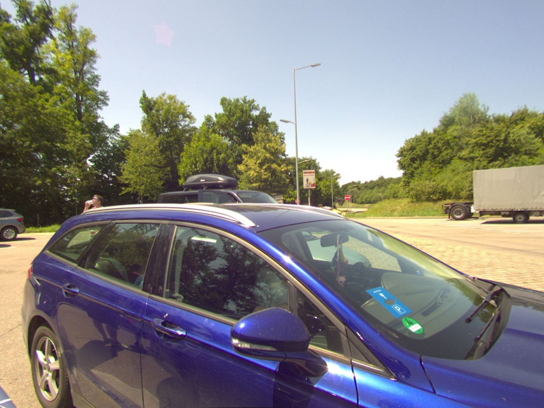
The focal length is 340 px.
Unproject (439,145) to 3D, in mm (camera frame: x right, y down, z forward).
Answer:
(22063, -7509, 46769)

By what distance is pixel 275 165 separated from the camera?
23.2m

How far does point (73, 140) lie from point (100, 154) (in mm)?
13872

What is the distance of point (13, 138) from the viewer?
1014 inches

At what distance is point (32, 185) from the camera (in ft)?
75.3

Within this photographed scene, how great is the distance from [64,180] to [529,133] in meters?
46.1

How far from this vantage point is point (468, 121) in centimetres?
4482

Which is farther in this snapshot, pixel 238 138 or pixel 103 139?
pixel 238 138

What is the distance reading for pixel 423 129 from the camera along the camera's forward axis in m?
49.7

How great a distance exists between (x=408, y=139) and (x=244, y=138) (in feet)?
106

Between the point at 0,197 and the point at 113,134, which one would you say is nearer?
the point at 0,197

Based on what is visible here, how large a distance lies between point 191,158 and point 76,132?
1081cm

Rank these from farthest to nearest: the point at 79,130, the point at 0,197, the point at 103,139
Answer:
1. the point at 103,139
2. the point at 79,130
3. the point at 0,197

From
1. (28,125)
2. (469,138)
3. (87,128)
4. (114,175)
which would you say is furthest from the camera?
(469,138)

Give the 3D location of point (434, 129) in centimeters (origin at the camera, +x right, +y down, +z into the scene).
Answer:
(2346, -1057, 5132)

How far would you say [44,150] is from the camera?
24.3m

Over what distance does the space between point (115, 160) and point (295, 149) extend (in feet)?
70.4

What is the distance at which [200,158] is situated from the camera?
33.9m

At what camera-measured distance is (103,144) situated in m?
39.1

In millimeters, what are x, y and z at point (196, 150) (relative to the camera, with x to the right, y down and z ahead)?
(-8039, -5527, 35173)

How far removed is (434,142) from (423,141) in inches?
55.6

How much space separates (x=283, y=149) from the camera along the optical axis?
79.7ft
